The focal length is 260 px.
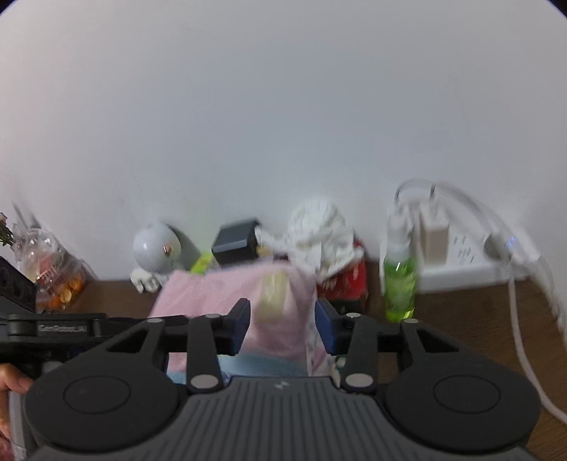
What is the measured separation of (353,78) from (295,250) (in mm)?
184

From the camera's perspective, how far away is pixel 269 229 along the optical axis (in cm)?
34.2

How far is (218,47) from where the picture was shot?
214mm

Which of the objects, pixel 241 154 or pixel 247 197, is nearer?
pixel 241 154

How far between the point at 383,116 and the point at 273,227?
0.619 ft

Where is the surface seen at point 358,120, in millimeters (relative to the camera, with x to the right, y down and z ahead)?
(73, -118, 233)

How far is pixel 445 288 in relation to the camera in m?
0.26

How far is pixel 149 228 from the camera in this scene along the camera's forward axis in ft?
1.24

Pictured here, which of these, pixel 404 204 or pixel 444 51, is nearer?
pixel 444 51

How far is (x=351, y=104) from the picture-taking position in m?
0.23

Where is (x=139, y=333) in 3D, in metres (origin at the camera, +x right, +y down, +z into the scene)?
(-0.048, 0.031, 0.074)

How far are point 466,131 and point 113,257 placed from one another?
0.65 m

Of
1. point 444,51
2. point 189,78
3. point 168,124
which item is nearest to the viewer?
point 444,51

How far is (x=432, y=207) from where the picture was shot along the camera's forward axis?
0.800ft

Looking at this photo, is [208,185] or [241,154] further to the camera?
[208,185]

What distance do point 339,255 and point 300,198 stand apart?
0.262 ft

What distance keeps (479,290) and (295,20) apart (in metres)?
0.35

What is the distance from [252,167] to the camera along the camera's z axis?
0.29 metres

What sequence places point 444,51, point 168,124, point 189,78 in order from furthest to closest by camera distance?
point 168,124
point 189,78
point 444,51

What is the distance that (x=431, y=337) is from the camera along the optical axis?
7.3 cm

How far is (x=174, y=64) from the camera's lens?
23.1 cm

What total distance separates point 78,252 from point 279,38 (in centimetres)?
67.0

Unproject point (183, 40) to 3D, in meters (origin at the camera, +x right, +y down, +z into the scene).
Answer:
(-0.110, -0.219, 0.211)
